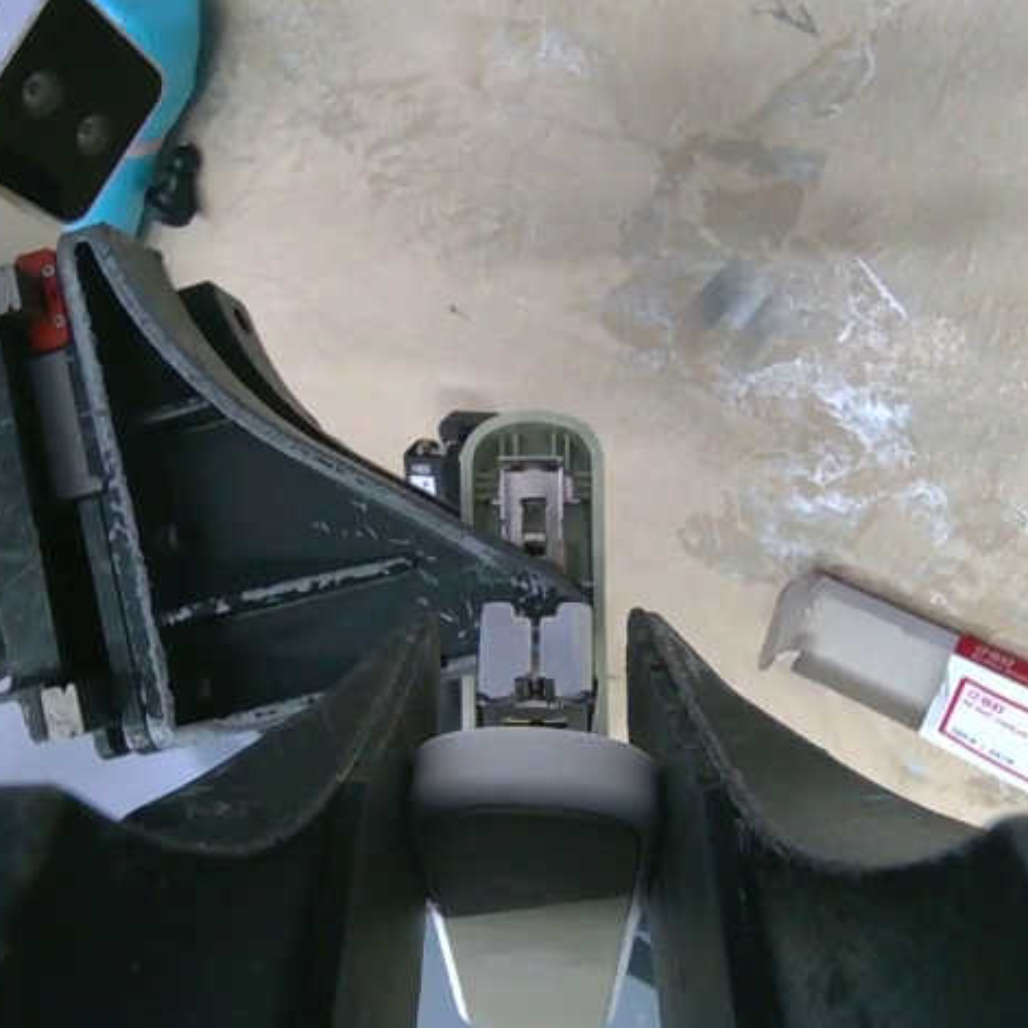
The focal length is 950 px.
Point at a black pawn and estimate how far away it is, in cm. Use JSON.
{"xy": [171, 197], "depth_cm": 39.6}
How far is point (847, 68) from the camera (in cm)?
22.2
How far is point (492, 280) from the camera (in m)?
0.33
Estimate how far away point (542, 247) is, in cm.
30.5
